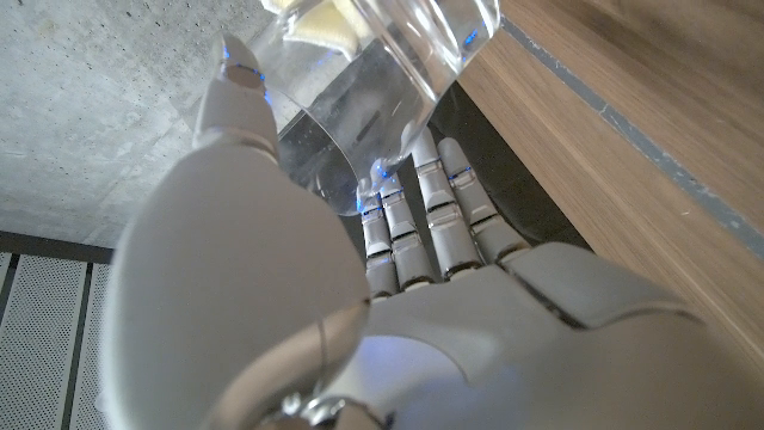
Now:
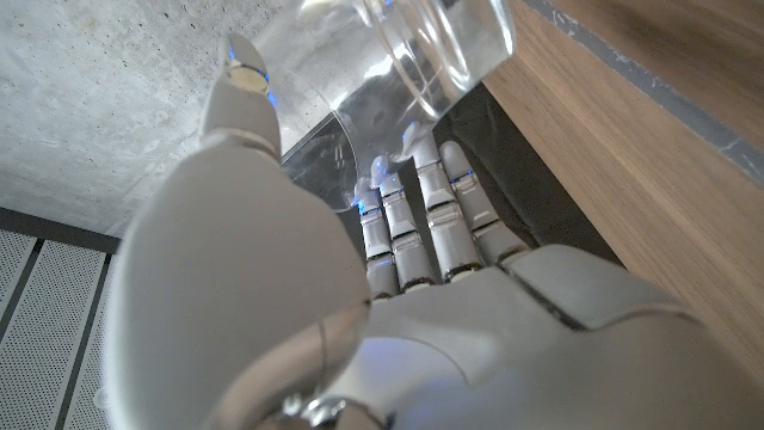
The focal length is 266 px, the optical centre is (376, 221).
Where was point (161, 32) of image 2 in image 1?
[125, 32]
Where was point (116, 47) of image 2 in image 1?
[78, 49]
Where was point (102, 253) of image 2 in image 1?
[83, 263]
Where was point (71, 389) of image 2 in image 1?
[70, 398]
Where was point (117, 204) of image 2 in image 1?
[94, 212]
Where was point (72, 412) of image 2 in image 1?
[75, 419]
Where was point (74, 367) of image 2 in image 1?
[71, 376]
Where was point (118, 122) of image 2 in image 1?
[87, 127]
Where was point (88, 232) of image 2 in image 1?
[65, 243]
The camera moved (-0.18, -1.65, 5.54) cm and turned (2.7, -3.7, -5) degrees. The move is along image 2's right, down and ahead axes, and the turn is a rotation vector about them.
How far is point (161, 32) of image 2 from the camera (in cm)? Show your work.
Same point in image 1: (125, 32)
Lens distortion: small, but non-square pixels can throw off triangulation
Depth ≈ 70.9 cm
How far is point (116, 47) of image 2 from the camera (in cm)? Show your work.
Same point in image 1: (78, 49)
Lens distortion: small, but non-square pixels can throw off triangulation
Depth ≈ 70.6 cm
